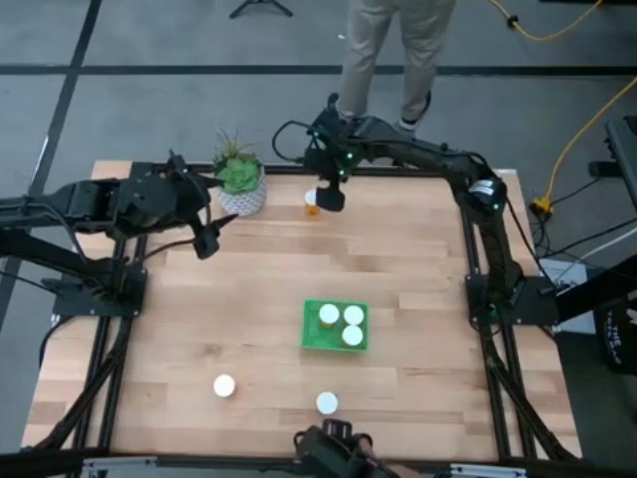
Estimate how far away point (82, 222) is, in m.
0.607
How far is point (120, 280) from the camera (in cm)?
93.3
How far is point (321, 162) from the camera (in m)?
0.939
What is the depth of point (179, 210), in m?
0.675
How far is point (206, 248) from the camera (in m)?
0.697
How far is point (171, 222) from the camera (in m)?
0.690
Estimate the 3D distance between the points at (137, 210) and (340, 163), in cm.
47.2
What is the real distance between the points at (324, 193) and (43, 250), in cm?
57.4
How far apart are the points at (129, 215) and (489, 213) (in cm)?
60.2
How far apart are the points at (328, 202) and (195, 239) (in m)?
0.339
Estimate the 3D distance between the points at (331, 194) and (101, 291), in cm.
54.5
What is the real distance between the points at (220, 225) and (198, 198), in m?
0.097
